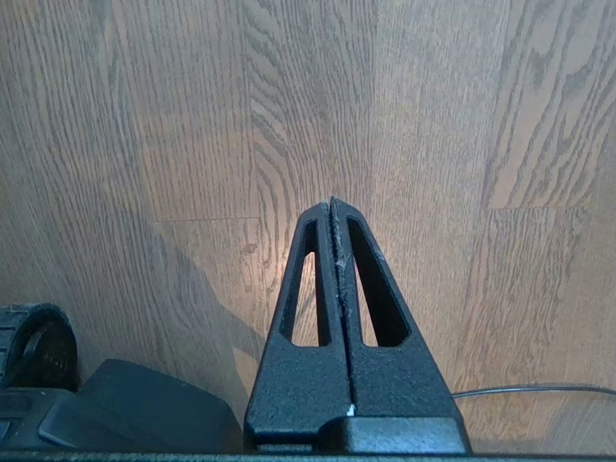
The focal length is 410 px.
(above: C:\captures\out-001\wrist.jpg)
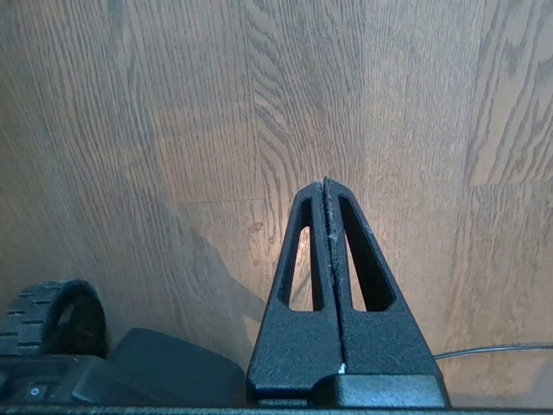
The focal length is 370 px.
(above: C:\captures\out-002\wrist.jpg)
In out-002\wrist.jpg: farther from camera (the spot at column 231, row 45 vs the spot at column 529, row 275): The spot at column 529, row 275.
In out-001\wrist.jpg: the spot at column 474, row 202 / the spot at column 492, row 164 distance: 45 millimetres.
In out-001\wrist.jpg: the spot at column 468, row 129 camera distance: 434 millimetres.
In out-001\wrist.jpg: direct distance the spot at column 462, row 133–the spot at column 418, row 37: 107 millimetres.
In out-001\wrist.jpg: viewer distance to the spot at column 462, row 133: 436 millimetres.
